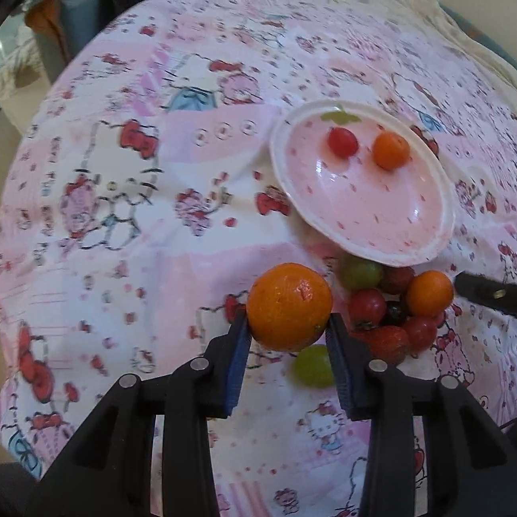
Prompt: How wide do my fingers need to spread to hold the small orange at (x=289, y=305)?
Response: 3.8 cm

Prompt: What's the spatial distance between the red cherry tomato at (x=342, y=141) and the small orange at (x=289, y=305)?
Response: 18.6 cm

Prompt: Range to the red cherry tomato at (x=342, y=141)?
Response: 21.9 cm

